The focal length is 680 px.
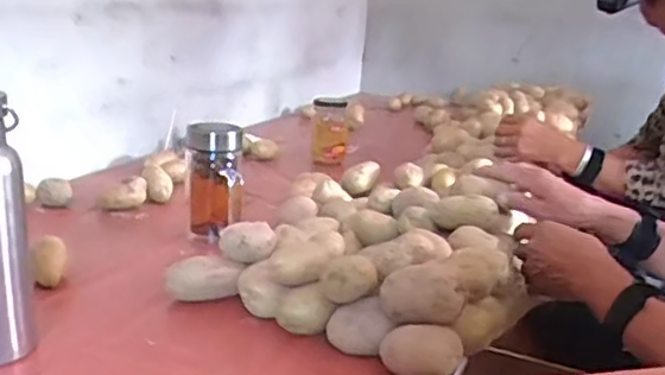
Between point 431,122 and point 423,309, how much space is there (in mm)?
1216

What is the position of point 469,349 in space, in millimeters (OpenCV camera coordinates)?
(136, 160, 672)

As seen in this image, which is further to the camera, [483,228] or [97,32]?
[97,32]

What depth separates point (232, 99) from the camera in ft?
5.181

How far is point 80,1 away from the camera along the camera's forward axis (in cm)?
116.4

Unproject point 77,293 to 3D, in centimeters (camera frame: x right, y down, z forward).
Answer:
(-29.1, 12.2, 77.7)

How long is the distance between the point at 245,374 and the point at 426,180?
546 mm

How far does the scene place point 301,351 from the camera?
0.678m

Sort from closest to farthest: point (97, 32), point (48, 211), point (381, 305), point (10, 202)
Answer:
point (10, 202) < point (381, 305) < point (48, 211) < point (97, 32)

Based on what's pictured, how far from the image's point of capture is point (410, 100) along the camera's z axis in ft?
6.726

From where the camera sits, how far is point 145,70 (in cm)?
132.5

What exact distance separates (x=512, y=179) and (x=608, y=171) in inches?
13.18

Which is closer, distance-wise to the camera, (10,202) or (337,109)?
(10,202)

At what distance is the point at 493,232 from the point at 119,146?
2.584 ft

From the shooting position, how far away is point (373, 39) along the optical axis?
2.347 metres

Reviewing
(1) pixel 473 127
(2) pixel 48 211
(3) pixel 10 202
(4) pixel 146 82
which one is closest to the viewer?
(3) pixel 10 202

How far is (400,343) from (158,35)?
939 mm

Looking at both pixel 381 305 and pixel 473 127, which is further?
pixel 473 127

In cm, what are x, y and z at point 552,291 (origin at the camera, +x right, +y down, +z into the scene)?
(22.9, 10.8, 70.5)

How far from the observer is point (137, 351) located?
66.2cm

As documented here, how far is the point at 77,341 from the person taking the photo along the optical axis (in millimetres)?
684

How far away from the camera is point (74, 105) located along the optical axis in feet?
4.012

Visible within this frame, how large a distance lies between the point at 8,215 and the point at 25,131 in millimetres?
684
